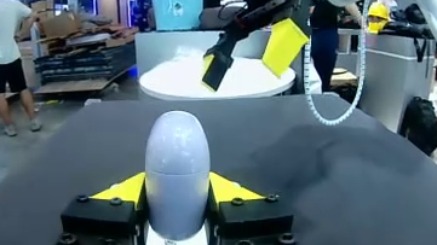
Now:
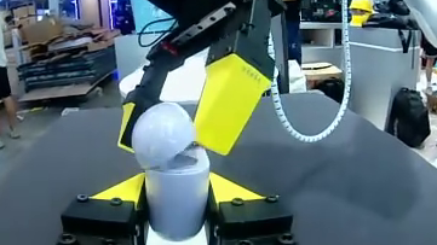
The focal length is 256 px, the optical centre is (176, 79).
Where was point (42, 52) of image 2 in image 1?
[60, 46]
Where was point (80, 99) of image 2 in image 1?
[95, 94]
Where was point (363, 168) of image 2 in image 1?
[371, 167]
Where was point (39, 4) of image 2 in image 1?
out of view
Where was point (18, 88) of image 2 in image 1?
[34, 81]
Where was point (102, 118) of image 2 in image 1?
[123, 111]
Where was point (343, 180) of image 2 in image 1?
[351, 176]
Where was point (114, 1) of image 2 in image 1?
out of view
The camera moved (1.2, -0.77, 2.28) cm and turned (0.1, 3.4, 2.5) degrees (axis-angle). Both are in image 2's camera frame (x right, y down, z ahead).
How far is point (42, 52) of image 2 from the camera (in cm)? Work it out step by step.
Same point in image 1: (60, 46)
Lens distortion: too large to triangulate
Depth ≈ 286.9 cm
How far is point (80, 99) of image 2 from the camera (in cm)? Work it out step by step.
Same point in image 1: (95, 94)
Lens distortion: too large to triangulate
Depth ≈ 284.3 cm
